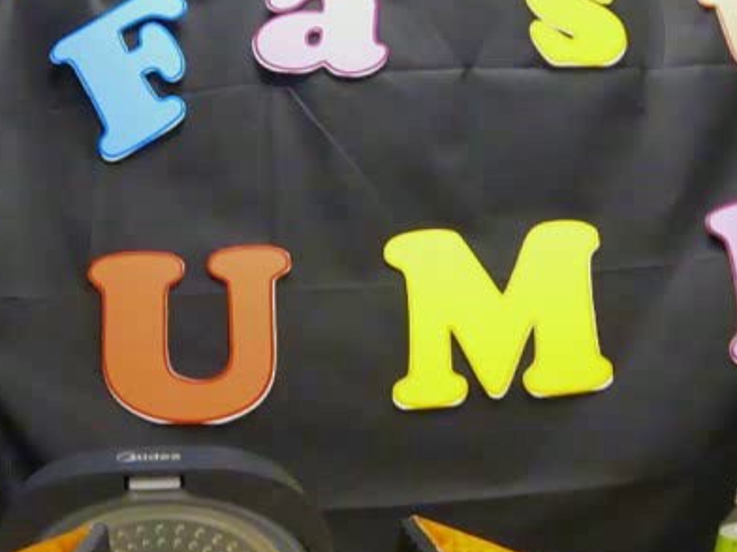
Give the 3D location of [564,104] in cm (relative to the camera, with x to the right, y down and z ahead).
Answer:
(35.0, -33.1, 96.6)

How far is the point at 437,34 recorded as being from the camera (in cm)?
100.9

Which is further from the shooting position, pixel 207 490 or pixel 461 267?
pixel 461 267

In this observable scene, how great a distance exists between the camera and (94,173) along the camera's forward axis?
99.5cm

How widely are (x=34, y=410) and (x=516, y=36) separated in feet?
3.74

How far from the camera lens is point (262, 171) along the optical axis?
98.2 centimetres

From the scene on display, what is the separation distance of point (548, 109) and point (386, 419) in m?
0.64

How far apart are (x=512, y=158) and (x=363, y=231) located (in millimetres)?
284

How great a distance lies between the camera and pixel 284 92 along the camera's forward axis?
1.00 metres

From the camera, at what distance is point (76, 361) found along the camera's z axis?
918mm

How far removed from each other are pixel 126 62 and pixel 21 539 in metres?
1.03

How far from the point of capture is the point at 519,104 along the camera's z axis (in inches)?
38.18

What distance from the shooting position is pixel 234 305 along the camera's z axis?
93.7 centimetres

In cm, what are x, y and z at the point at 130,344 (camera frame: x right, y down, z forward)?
(-38.7, 13.1, 92.4)

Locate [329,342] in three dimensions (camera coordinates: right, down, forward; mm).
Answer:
(-58, 117, 921)

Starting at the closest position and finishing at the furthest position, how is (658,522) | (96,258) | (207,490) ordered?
(207,490)
(658,522)
(96,258)

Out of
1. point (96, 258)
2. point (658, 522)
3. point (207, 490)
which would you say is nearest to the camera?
point (207, 490)

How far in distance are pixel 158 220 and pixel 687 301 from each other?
2.972 feet

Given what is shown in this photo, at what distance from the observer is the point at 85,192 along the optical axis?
987mm

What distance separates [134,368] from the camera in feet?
3.00

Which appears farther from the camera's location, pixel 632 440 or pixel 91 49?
pixel 91 49

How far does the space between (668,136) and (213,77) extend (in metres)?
0.83
